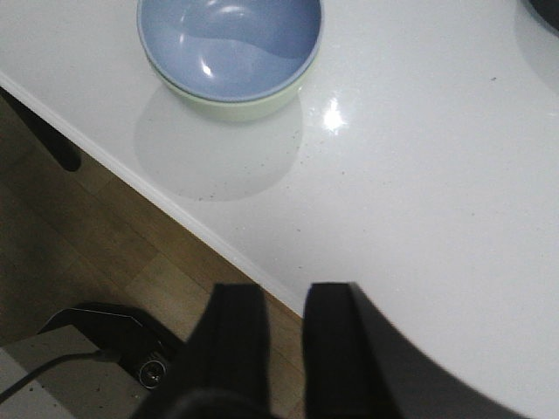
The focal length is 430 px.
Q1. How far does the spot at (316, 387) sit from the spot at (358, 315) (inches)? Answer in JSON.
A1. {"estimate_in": 0.8}

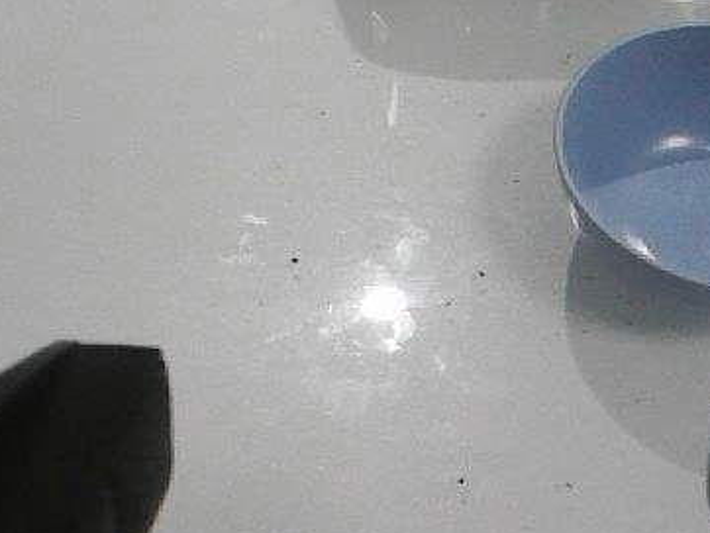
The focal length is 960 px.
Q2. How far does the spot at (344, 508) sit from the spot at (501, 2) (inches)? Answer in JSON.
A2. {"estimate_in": 10.8}

